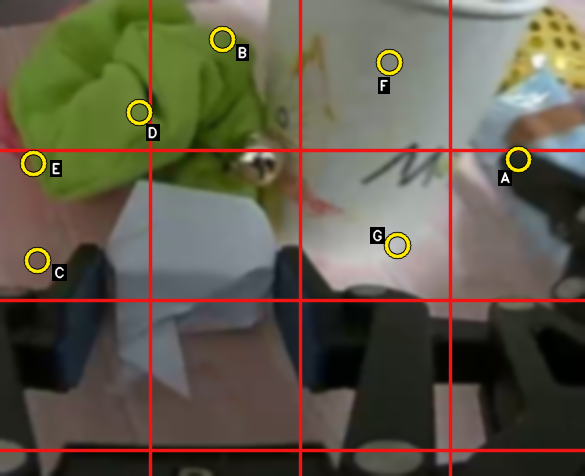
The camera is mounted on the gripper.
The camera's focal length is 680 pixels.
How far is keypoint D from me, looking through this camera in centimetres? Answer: 16.0cm.
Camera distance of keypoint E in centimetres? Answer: 17.0cm.
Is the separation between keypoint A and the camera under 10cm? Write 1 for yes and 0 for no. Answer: 0
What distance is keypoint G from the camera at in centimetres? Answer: 20.4cm.
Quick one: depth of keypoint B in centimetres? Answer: 17.7cm.
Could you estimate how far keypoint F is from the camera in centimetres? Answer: 14.9cm.
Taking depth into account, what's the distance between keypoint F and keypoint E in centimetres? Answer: 9.6cm.
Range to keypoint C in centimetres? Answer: 17.9cm.
